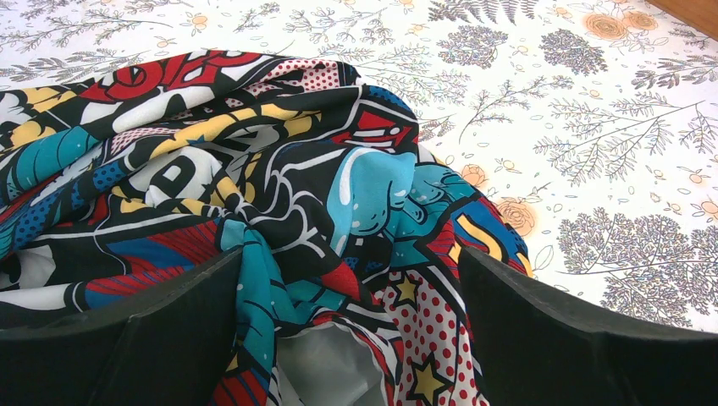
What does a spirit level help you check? Whether a surface is level or plumb
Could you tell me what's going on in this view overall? A crumpled cloth with a bold, comic-style print lies on a pale surface decorated with plants and flowers. Two dark gripper fingers reach in from the lower edge, on either side of part of the cloth. A bit of brown wood-like surface shows in the top right corner.
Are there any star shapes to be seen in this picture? Yes, there are yellow stars printed on the fabric.
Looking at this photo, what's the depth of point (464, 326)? roughly 0.152 meters
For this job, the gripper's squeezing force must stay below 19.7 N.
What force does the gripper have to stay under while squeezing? 19.7 N
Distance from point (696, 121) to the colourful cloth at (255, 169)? roughly 0.344 meters
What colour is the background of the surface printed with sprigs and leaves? White
